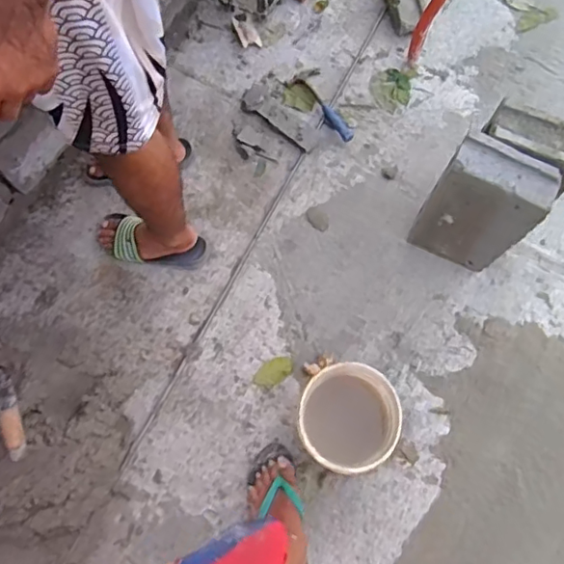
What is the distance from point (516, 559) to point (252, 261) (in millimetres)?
855

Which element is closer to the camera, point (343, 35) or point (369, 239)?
point (369, 239)

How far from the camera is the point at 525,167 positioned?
1067 mm

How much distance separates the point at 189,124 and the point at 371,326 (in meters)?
0.737

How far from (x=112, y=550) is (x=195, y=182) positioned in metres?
0.851

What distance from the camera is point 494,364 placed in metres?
1.336

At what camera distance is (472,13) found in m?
1.641

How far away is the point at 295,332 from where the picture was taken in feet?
4.516

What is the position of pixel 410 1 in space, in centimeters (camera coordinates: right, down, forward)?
(38.7, -84.7, 160.0)

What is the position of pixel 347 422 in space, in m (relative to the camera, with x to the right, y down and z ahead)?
(0.135, 0.282, 1.196)

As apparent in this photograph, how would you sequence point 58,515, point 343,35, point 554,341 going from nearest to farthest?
point 58,515, point 554,341, point 343,35

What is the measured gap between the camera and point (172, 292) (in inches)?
54.82

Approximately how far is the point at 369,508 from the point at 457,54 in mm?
1251

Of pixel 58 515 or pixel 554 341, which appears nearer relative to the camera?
pixel 58 515

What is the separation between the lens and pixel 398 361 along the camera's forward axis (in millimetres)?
1359

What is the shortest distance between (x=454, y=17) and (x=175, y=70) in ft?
2.826

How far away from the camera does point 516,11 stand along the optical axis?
1.659 metres

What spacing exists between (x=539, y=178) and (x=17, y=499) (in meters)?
1.206

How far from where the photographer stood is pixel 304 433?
1.154 metres

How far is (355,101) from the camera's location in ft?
5.068

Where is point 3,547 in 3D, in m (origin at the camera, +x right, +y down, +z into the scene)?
(-0.560, 0.525, 1.228)

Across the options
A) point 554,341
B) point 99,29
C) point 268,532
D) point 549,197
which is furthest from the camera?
point 554,341

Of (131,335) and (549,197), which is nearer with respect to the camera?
(549,197)
